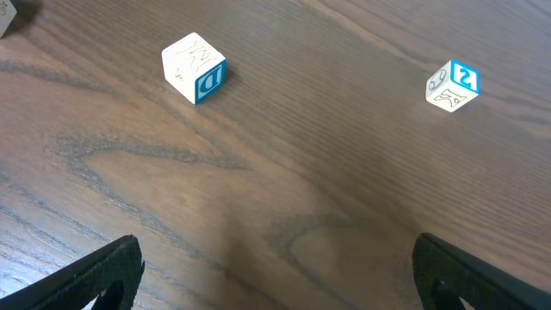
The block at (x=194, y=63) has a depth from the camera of 0.18 m.
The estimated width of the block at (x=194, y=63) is 0.04 m.
